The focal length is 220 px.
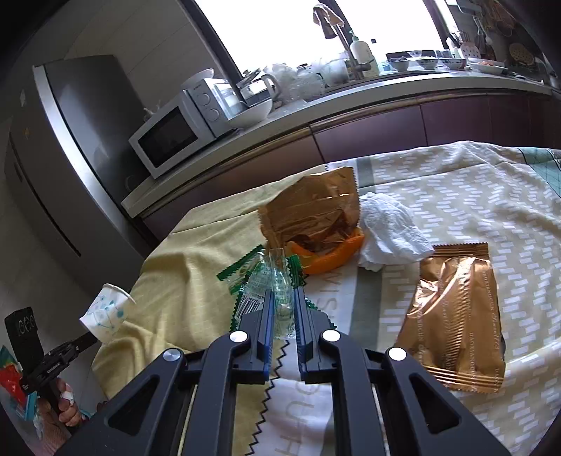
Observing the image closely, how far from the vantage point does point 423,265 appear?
0.481 ft

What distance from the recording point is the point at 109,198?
63.8 cm

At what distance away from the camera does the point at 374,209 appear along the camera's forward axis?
179 mm

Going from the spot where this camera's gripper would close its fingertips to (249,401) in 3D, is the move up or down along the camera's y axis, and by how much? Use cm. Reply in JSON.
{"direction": "down", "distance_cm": 8.5}

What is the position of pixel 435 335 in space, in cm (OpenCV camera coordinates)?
(9.6, 5.8, 10.1)

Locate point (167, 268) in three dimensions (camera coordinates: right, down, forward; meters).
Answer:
(-0.201, 0.044, 0.338)

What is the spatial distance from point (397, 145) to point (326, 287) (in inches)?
21.51

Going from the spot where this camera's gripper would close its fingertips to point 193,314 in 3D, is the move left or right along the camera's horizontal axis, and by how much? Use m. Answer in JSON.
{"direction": "left", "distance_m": 0.103}

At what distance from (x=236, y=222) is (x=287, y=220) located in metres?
0.154

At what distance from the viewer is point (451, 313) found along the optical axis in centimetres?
10.1

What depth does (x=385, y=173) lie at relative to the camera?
0.259 m

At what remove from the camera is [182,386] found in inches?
2.21

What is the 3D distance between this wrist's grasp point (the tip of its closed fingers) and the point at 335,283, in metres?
0.071

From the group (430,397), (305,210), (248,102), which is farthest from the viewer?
(248,102)

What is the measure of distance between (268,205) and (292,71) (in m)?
1.008

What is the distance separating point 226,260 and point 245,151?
40.4 cm

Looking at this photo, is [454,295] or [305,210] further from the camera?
[305,210]

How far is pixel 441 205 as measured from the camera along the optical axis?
182 millimetres

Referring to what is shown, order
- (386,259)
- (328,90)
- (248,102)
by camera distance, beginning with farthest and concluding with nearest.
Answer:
1. (248,102)
2. (328,90)
3. (386,259)

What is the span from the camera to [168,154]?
2.502ft

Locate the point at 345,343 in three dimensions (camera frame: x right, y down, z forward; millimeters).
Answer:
(23, 36, 69)

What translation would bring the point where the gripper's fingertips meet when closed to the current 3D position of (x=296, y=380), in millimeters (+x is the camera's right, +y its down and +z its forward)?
(9, 63, 4)

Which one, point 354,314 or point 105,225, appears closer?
point 354,314

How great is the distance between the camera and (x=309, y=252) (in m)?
0.200

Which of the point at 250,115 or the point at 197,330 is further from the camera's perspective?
the point at 250,115

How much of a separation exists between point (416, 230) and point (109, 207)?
92.8 cm

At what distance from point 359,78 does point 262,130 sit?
660 mm
